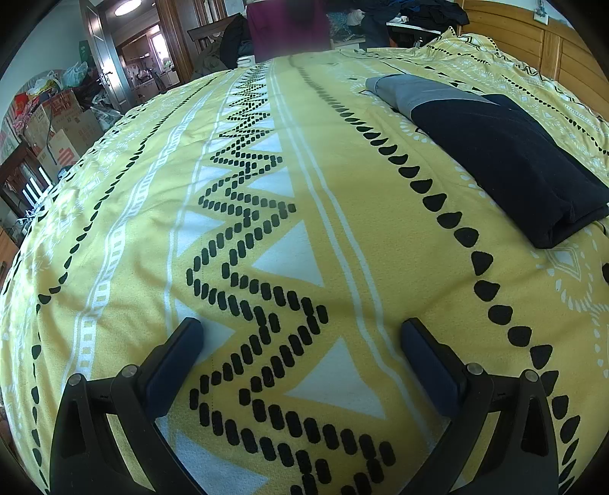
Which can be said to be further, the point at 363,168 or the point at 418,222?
the point at 363,168

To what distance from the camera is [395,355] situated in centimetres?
8.6

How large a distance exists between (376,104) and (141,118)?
0.64 metres

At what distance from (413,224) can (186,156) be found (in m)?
0.24

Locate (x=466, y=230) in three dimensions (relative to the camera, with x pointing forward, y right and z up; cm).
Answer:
(11.8, 10.0, 1.5)

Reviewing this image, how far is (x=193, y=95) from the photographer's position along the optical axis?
1.668ft

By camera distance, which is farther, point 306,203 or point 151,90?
point 151,90

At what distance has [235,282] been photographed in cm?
11.2

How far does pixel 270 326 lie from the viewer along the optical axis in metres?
0.10

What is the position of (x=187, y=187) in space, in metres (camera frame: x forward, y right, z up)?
(0.178, -0.099, 0.057)

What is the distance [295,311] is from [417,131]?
22.5 cm

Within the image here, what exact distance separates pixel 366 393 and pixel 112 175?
15.80 inches

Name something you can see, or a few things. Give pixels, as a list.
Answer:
- wooden headboard (533, 41)

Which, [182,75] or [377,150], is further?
[182,75]

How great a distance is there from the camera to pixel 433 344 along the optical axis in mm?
73

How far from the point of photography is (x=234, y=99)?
362 mm

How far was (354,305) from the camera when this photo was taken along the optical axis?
0.331 ft

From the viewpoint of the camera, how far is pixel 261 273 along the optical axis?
114 mm
